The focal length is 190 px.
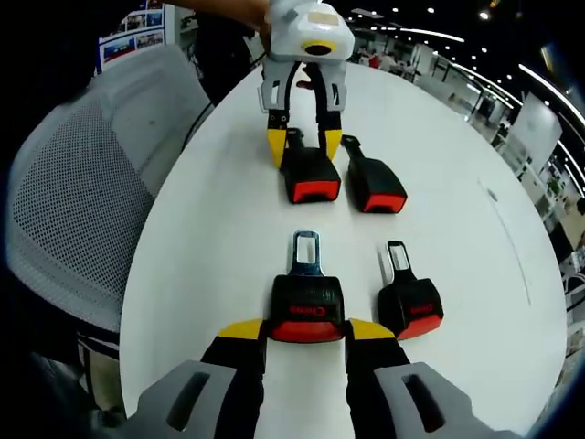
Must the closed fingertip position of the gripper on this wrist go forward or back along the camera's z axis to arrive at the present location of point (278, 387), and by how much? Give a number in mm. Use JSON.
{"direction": "back", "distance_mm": 20}

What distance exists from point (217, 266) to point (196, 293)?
30 millimetres

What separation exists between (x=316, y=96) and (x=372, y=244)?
0.183 meters

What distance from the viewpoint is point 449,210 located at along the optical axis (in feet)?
0.722

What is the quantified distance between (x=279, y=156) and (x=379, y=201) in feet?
0.395

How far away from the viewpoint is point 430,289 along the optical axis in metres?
0.126

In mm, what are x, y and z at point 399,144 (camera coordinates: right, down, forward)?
(189, -153, 302)

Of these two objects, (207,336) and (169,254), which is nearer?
(207,336)

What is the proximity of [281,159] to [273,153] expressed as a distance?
0.012 m

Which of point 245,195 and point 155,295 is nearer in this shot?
point 155,295

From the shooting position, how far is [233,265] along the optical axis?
15.7 centimetres

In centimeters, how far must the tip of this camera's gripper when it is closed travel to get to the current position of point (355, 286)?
5.4

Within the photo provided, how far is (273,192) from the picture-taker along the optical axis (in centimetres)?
20.6

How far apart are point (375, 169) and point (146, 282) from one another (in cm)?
26.4

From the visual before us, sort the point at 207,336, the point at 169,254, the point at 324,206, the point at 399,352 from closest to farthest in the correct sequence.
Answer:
the point at 399,352 < the point at 207,336 < the point at 169,254 < the point at 324,206

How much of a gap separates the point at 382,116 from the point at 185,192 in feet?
1.446

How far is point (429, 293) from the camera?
123 millimetres

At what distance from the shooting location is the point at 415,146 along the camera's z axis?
1.021 feet

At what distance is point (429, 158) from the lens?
0.295 meters

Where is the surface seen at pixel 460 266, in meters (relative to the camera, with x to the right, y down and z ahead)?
(0.195, 0.047, 0.170)

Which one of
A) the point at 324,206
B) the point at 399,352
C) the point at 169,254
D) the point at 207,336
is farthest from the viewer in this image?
the point at 324,206

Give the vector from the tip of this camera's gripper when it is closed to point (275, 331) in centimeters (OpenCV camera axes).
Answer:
(-1.8, 0.2, -1.8)

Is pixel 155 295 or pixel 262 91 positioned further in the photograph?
pixel 262 91

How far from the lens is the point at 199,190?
20.1 centimetres

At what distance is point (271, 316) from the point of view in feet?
0.371

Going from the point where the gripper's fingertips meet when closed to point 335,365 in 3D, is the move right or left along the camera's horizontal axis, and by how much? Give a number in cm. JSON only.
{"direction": "right", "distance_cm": 2.4}

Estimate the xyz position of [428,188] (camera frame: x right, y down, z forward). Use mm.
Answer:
(195, -58, 240)
